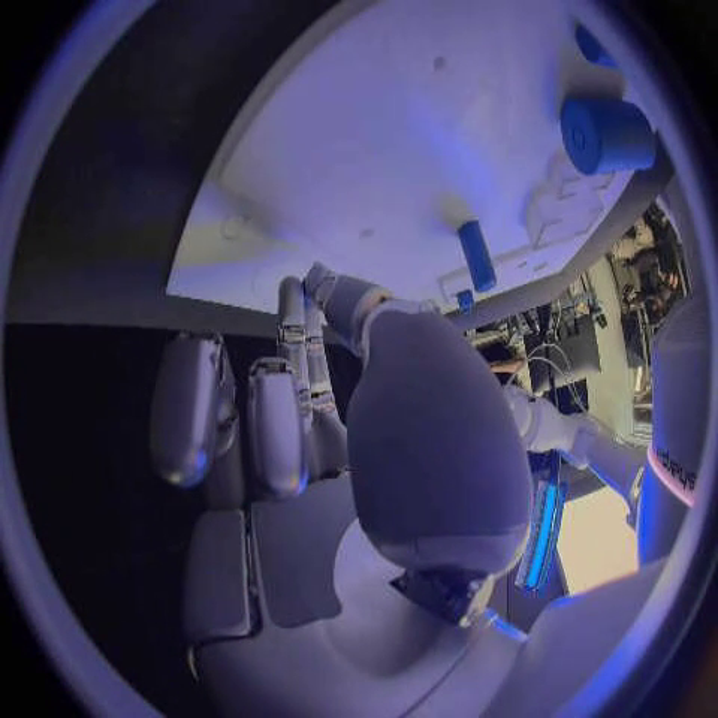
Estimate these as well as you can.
How far off is the surface at (470, 299) from whoever took this picture? Answer: 242 mm.
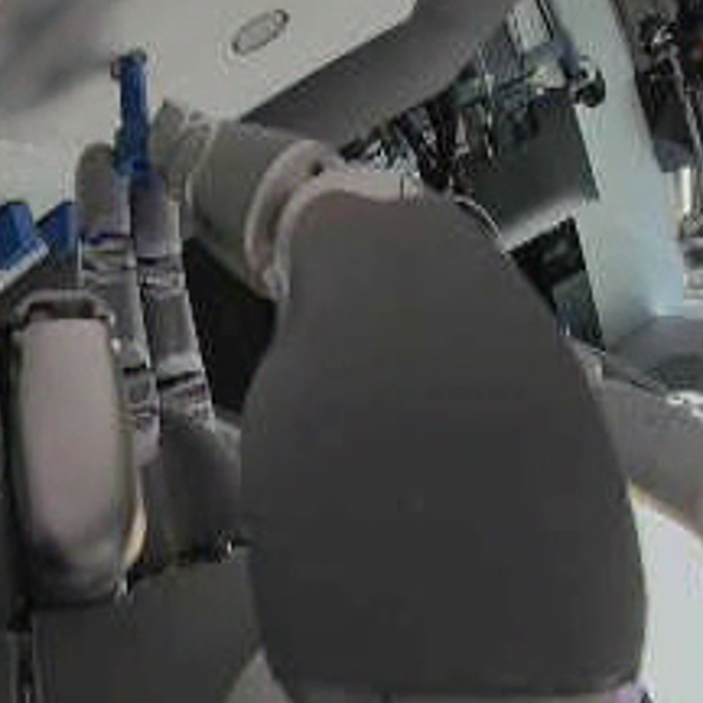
How far off is the surface at (626, 164) from whoever took this picture? Answer: 2652 mm.
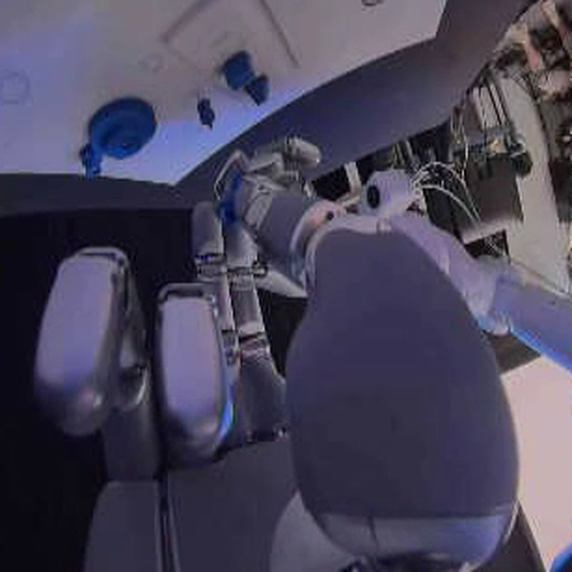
How far off is the surface at (408, 118) from whoever took this picture? Answer: 448 mm.
